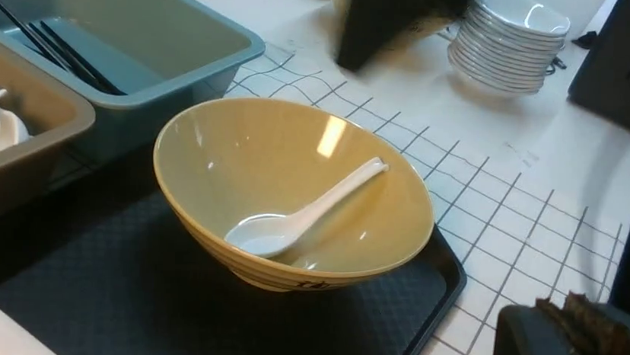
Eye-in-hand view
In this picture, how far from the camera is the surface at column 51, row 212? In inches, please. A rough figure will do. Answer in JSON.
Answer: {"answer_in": 21}
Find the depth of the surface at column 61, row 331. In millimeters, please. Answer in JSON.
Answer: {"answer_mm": 437}
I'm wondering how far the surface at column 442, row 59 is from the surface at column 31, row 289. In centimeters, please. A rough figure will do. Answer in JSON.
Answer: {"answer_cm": 63}
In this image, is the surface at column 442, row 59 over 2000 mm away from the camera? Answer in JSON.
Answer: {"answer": false}
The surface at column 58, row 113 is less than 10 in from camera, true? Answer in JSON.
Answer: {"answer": false}
